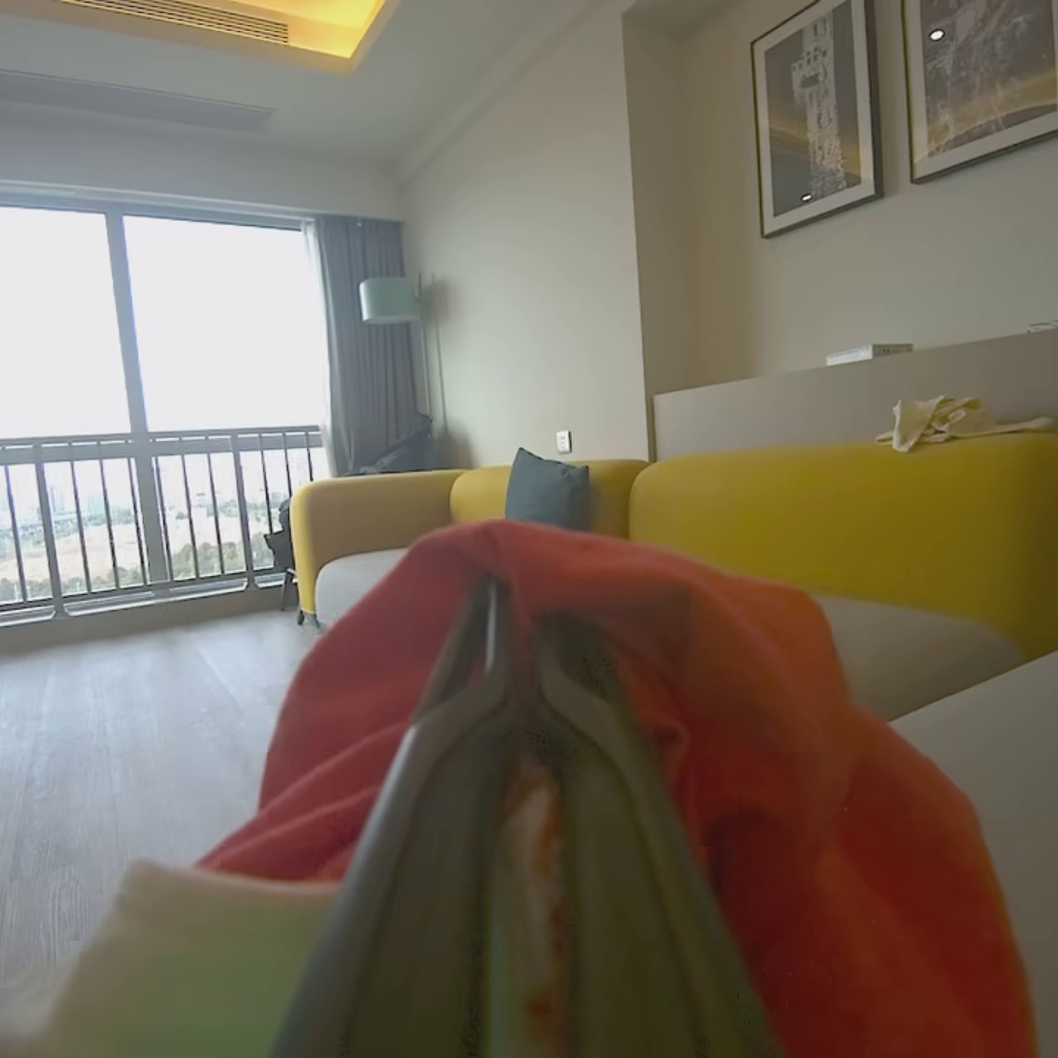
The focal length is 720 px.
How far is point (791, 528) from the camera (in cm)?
153.2
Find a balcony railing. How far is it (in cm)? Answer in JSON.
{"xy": [43, 523], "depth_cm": 299.9}
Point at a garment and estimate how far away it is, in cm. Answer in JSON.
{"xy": [938, 420], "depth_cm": 136.3}
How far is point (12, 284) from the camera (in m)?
2.98
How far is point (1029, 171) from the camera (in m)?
1.62
